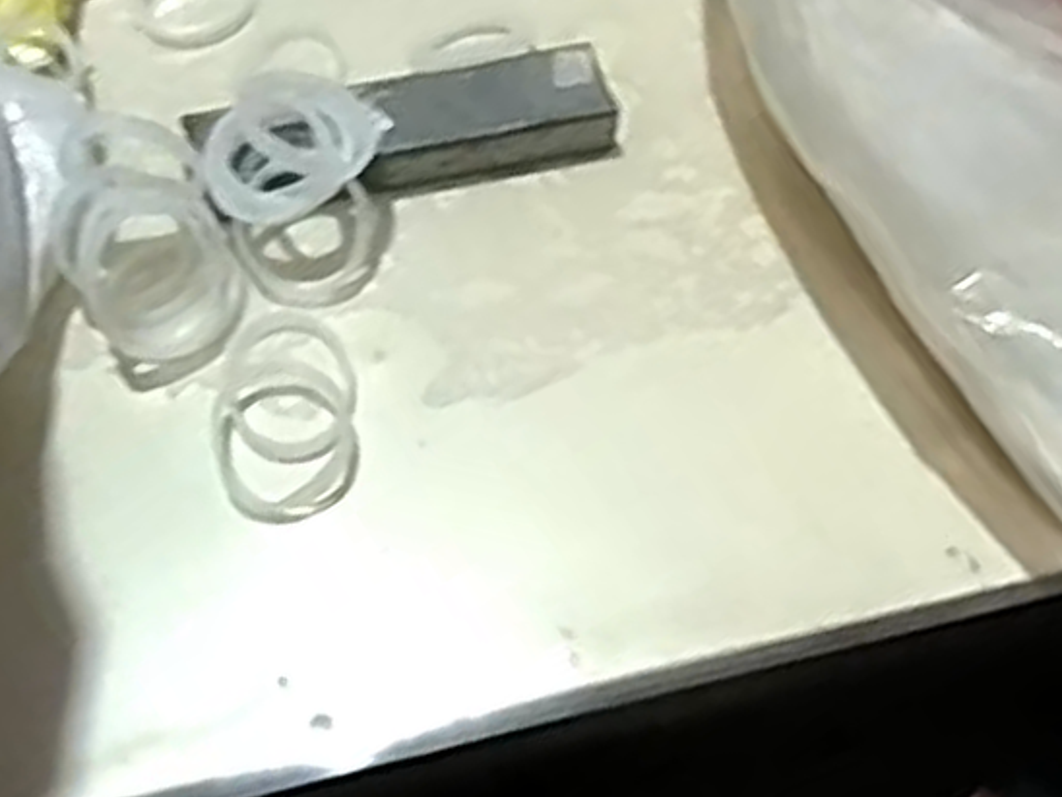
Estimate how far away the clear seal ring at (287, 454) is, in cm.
54.8
